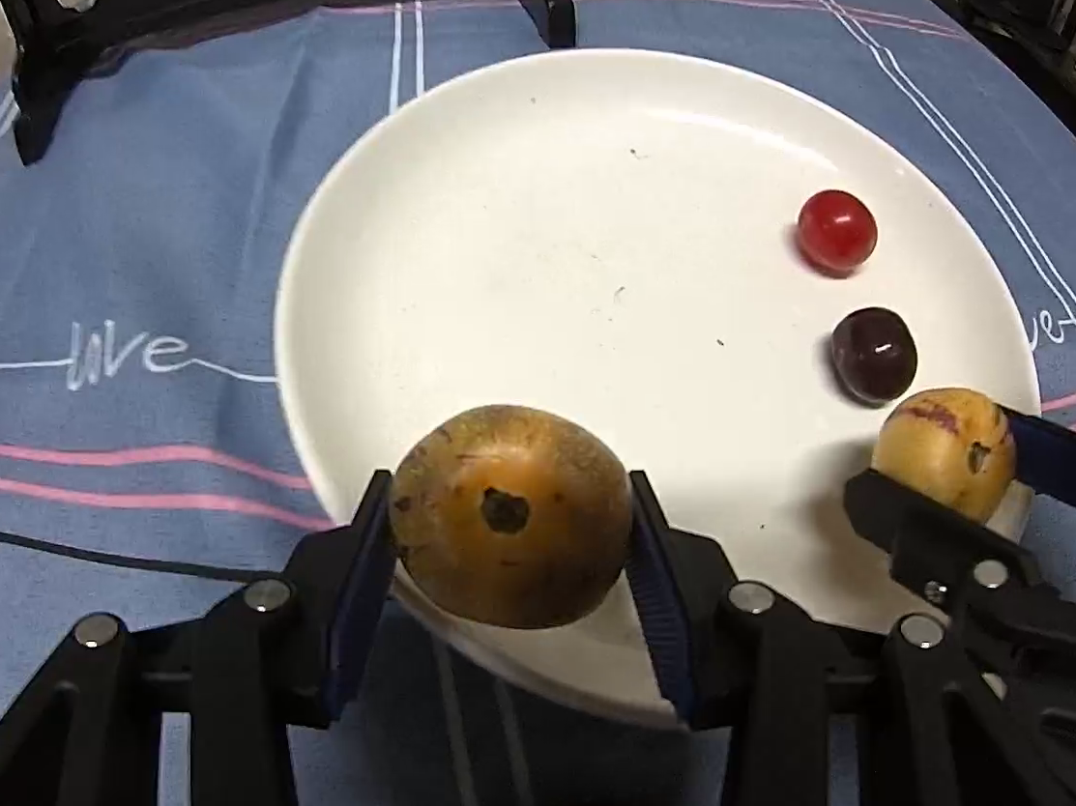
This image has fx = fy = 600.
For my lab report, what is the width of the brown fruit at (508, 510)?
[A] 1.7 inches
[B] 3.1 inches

[A]

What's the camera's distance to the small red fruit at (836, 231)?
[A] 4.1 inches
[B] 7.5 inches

[B]

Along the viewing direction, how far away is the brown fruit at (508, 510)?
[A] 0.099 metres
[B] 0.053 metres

[A]

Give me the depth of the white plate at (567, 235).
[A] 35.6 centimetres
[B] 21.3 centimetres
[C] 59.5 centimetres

[B]

